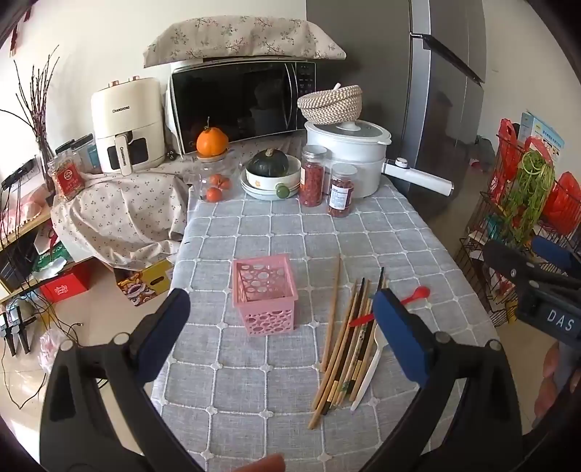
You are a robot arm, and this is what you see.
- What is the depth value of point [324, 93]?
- ~46.1 centimeters
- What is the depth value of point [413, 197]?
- ~70.8 centimeters
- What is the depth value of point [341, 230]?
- ~48.6 centimeters
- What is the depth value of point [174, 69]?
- ~42.1 centimeters
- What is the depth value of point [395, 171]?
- ~51.6 centimeters
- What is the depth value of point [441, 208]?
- ~100.4 centimeters
